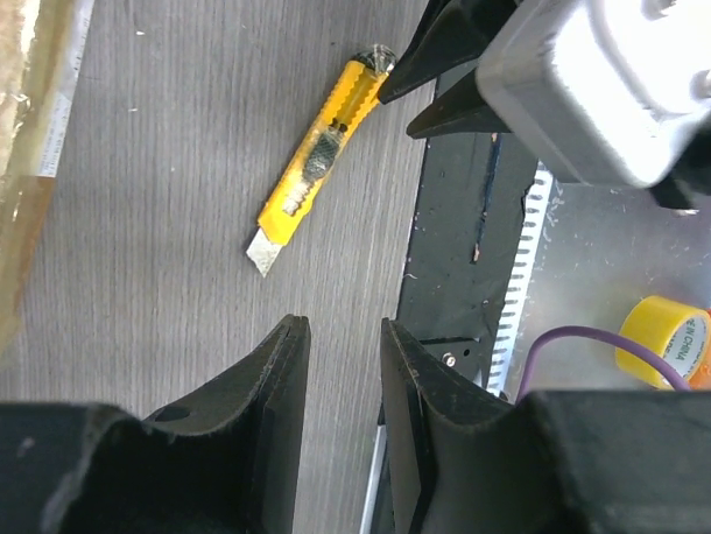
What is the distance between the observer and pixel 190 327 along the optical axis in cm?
26.1

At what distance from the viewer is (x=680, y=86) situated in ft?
0.280

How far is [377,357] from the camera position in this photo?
1.089ft

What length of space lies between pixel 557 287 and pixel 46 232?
378 mm

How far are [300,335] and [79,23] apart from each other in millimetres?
143

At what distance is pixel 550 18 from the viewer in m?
0.085

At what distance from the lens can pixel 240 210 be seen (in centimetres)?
25.6

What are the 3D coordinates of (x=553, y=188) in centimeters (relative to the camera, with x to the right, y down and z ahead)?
(15.8, -6.3, 36.6)

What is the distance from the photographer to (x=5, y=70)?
13.9 cm

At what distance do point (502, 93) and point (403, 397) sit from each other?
0.218 feet

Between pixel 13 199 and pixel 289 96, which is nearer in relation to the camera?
pixel 13 199

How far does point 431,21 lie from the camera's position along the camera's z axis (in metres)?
0.215

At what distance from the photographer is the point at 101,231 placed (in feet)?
0.742

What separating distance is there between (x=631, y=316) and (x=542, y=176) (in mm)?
214

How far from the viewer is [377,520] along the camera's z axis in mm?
378

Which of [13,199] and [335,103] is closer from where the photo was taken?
[13,199]

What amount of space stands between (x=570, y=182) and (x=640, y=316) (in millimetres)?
429

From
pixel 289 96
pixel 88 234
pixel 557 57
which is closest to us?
pixel 557 57

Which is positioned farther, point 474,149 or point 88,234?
point 474,149

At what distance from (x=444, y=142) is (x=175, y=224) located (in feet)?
0.590

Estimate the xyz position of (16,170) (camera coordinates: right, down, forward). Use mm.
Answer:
(-113, -32, 150)

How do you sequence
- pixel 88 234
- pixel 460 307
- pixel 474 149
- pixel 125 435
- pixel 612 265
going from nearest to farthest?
pixel 125 435 → pixel 88 234 → pixel 474 149 → pixel 460 307 → pixel 612 265

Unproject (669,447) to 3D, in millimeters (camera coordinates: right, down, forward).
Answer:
(22, 13, 32)
